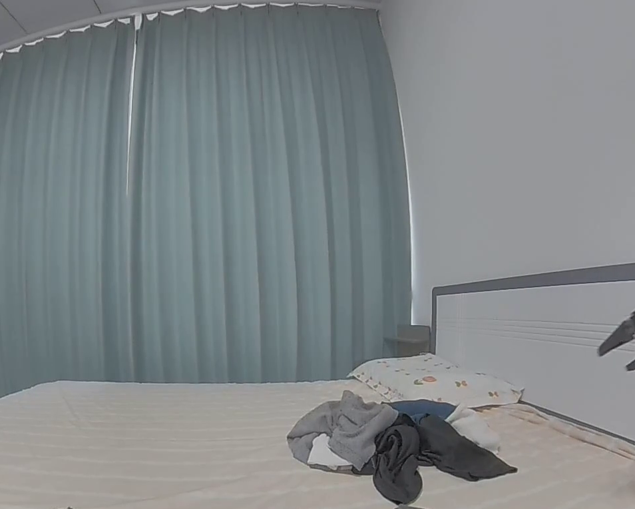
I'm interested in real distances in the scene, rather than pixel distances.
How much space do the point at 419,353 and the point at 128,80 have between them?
2.45 metres

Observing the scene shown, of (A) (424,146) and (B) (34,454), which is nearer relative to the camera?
(B) (34,454)

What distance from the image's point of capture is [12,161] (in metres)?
1.79

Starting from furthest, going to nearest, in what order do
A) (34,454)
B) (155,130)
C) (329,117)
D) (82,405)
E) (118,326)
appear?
(329,117), (155,130), (118,326), (82,405), (34,454)

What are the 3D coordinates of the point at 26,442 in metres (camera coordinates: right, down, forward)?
(-0.733, 0.451, 0.583)

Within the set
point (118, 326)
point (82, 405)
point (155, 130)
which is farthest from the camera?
point (155, 130)

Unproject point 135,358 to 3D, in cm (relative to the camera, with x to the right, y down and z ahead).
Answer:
(-103.5, 56.6, 173.2)

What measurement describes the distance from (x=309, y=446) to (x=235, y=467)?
175mm

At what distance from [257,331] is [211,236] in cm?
61.0

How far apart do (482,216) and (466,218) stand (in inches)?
5.00

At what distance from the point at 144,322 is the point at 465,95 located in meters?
2.02

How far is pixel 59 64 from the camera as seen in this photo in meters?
1.97

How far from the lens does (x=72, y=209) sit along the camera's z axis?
1820 millimetres

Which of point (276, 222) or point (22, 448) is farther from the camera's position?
point (276, 222)

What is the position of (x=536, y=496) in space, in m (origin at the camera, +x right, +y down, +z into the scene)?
(0.437, 0.404, 0.508)

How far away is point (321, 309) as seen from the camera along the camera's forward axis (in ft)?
6.55

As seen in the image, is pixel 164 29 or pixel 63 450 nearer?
pixel 63 450

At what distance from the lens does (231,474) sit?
0.58 metres

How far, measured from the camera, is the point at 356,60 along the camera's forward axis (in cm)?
233.7

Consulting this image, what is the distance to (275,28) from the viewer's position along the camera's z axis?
2.27m

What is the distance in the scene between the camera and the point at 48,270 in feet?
5.66

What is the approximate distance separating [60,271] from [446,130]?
7.482ft

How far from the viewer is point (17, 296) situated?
64.98 inches
